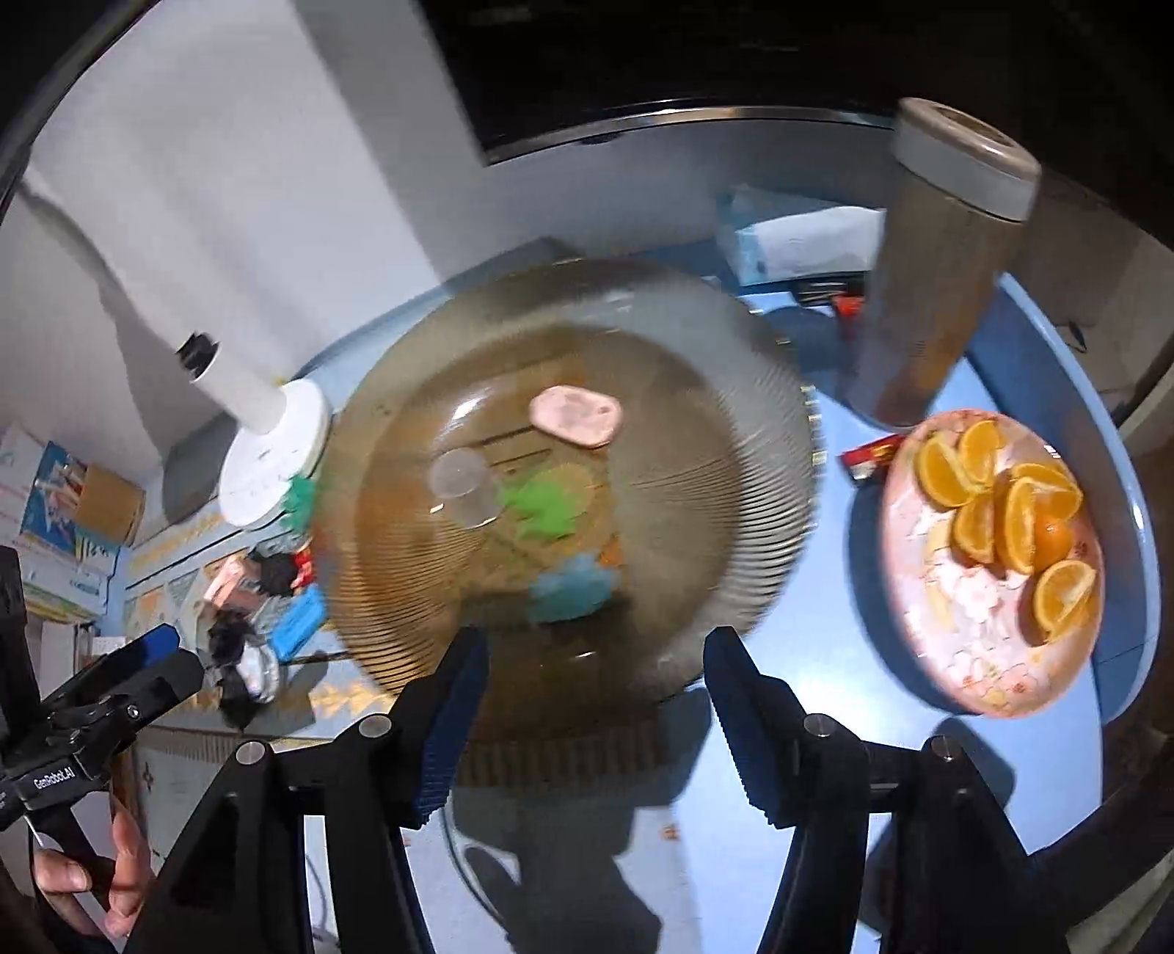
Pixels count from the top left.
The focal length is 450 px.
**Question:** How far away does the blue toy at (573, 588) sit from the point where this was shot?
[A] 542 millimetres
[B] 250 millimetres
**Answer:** B

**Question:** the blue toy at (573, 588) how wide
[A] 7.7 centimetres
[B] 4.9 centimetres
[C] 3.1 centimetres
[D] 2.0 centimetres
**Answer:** C

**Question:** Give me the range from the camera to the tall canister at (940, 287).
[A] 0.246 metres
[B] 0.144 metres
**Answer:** B

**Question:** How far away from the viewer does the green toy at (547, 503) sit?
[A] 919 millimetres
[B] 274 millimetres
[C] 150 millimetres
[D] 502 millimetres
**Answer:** B

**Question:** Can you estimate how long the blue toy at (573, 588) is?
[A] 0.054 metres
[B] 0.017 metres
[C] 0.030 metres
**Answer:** A

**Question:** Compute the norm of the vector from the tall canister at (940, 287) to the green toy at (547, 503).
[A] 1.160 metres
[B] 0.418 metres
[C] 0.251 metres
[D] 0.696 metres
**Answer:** C

